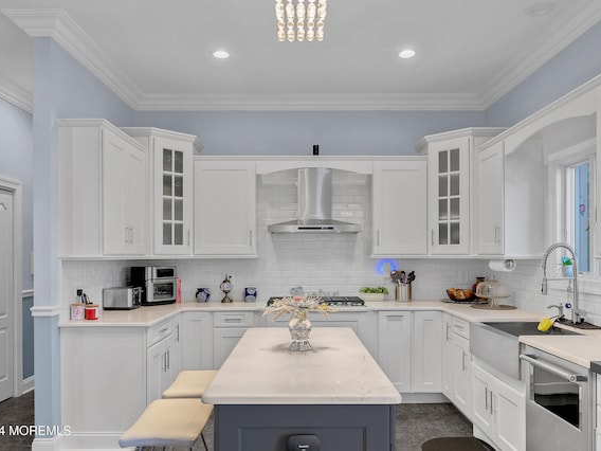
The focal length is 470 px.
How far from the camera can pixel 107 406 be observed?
3.43 metres

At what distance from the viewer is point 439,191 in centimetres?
466

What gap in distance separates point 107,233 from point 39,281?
554 millimetres

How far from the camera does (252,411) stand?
1841 millimetres

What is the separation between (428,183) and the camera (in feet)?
15.5

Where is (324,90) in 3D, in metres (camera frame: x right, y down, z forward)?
(0.25, -1.41, 4.85)

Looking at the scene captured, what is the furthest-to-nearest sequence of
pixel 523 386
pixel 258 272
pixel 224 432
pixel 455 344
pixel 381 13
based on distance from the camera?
pixel 258 272
pixel 455 344
pixel 381 13
pixel 523 386
pixel 224 432

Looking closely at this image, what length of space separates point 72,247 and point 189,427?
6.21 ft

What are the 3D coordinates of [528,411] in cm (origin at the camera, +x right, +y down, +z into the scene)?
(132, 107, 267)

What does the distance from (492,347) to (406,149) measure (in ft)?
8.53

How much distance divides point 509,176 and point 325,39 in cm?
187

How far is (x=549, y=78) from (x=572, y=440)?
2.76 meters

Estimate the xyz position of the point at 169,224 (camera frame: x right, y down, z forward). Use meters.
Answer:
(-1.28, -0.01, 4.59)

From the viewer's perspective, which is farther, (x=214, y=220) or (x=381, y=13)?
(x=214, y=220)

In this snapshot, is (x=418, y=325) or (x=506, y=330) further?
(x=418, y=325)

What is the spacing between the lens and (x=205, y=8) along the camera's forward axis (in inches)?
127

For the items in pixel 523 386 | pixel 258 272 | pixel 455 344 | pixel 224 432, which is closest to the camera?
pixel 224 432

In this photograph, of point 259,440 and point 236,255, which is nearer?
point 259,440

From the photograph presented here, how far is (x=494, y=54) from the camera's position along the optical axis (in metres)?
3.96

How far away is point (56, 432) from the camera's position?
11.0 feet

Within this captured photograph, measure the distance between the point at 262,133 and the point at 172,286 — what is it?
1891mm

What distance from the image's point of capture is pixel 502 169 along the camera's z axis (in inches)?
152

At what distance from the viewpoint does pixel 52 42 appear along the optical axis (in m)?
3.40
